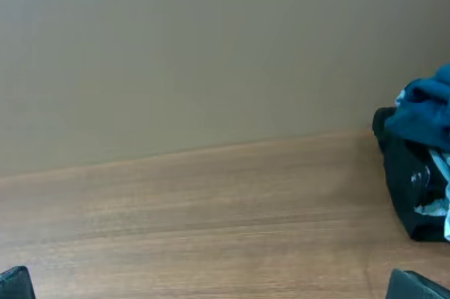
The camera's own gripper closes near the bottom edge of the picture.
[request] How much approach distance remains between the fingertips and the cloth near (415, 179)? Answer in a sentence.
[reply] The fingertips would draw even with the cloth near (415, 179) after a forward move of 25.9 centimeters.
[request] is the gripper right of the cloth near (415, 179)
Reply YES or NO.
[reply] NO
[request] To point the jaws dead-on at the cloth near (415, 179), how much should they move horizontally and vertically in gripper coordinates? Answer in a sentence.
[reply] Aligning the claw with the cloth near (415, 179) in the gripper frame takes 20.0 centimeters to the right and 11.1 centimeters down.
